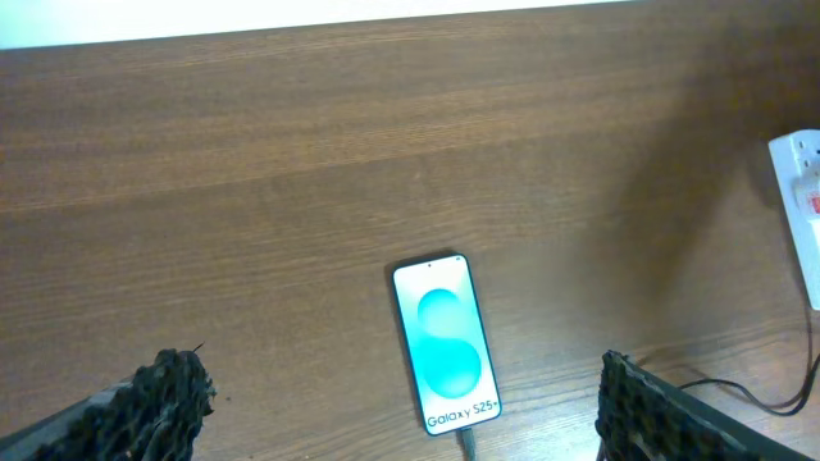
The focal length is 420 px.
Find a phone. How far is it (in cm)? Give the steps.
Position in the image: (456, 388)
Endpoints: (427, 261), (465, 425)
Apparent size = sqrt((465 - 427)**2 + (425 - 261)**2) = 168 px
Real size ~ 15.6 cm
Depth = focal length * real size / apparent size = 420 * 15.6 / 168 = 39.0 cm
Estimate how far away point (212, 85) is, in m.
0.391
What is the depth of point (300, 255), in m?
0.385
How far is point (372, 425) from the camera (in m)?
0.376
